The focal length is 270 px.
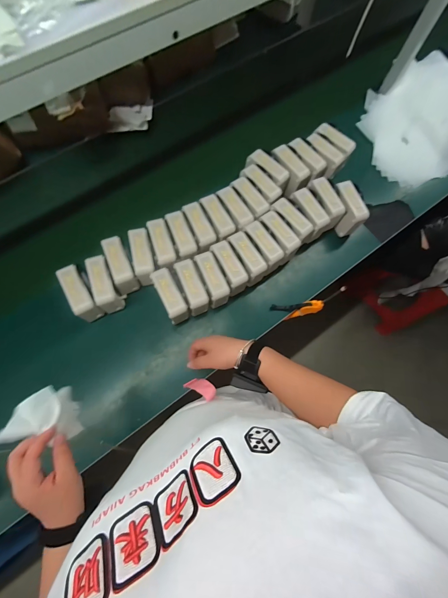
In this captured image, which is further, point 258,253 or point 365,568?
point 258,253

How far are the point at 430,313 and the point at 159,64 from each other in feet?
5.009

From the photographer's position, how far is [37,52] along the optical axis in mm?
347

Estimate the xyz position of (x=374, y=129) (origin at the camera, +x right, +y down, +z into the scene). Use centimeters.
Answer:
(50.6, -57.0, 91.5)

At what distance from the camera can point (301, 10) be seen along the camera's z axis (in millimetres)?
988

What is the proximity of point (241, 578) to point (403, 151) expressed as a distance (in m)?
1.131

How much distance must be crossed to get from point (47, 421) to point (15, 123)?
2.694 ft

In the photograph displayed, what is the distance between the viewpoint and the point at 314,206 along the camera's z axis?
2.342 ft

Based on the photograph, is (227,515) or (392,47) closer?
(227,515)

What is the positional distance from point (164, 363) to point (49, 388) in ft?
0.959

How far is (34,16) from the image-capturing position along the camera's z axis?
13.37 inches

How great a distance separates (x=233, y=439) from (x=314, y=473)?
7.7 cm

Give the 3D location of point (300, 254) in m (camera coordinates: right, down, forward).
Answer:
(0.224, -0.128, 0.782)

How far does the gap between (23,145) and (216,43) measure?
73.3cm

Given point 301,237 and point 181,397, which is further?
point 301,237

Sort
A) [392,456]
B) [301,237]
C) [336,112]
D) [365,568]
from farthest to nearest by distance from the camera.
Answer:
[336,112] → [301,237] → [392,456] → [365,568]

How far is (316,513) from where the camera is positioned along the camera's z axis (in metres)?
0.187

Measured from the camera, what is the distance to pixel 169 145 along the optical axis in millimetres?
963

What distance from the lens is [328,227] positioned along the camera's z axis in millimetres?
763

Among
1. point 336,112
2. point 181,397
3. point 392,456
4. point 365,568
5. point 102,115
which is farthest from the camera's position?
point 336,112

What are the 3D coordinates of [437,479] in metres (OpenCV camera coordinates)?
(0.162, 0.137, 0.202)

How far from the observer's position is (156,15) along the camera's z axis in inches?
15.77

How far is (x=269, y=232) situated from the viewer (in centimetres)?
68.6
